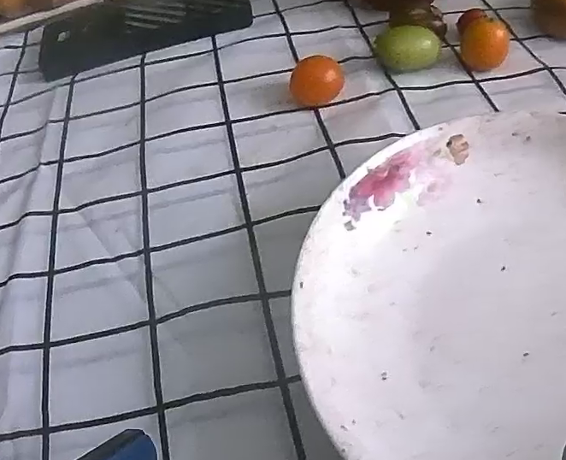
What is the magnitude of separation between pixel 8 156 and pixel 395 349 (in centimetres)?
24.9

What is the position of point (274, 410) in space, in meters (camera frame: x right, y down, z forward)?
(-0.004, 0.063, 0.216)

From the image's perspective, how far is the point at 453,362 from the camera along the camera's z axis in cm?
21.5

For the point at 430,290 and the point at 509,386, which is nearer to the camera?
the point at 509,386

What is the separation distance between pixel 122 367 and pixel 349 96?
189mm

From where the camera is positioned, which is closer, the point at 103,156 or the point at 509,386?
the point at 509,386

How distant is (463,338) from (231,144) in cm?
15.9

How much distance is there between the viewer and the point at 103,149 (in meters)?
0.333

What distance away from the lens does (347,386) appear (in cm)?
20.1

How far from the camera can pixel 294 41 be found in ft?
1.267

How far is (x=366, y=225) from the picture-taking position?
0.246m

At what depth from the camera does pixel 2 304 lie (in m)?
0.265

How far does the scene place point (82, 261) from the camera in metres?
0.277

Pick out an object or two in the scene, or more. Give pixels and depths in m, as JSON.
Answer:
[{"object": "shallow white plate", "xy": [537, 339], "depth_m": 0.216}, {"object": "worktop", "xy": [41, 270], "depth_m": 0.277}]

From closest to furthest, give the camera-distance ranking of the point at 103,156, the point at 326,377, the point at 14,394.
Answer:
the point at 326,377, the point at 14,394, the point at 103,156

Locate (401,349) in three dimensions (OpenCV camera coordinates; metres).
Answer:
(0.042, 0.042, 0.220)

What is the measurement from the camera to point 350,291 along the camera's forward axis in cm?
23.0

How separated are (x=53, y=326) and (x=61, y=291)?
1.9 centimetres
